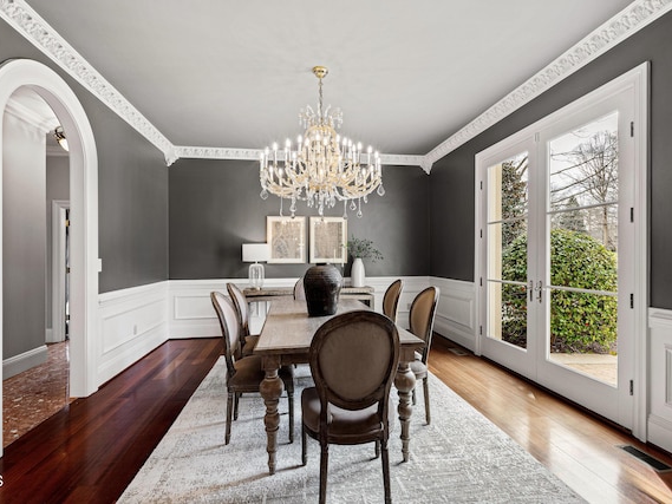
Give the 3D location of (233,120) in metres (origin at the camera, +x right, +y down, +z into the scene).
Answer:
(-1.20, -1.53, 4.56)

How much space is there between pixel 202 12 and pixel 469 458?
322 centimetres

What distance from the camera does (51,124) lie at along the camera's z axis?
4458 mm

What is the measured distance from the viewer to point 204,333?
570 centimetres

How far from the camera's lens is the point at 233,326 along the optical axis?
2688 mm

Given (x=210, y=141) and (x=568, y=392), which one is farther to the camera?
(x=210, y=141)

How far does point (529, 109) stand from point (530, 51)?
801 mm

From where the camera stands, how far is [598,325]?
297 cm

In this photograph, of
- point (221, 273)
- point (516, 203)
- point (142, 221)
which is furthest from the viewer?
point (221, 273)

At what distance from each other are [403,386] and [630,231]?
6.19ft

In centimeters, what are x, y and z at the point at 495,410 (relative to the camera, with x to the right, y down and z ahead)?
(125, 124, 302)

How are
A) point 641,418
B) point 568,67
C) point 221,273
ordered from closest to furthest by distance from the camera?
point 641,418, point 568,67, point 221,273

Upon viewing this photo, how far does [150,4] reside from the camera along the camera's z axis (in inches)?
95.4

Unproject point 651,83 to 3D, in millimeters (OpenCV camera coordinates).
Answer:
(2005, -1073, 2437)

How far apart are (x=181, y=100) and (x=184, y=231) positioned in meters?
2.25

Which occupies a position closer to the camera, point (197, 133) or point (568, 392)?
point (568, 392)

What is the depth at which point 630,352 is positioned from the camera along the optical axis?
8.54ft

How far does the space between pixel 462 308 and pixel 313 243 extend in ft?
7.61

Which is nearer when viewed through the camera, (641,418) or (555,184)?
(641,418)

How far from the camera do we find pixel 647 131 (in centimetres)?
246

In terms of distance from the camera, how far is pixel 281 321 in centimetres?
277

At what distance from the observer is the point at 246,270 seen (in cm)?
580

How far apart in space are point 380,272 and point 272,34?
3987mm
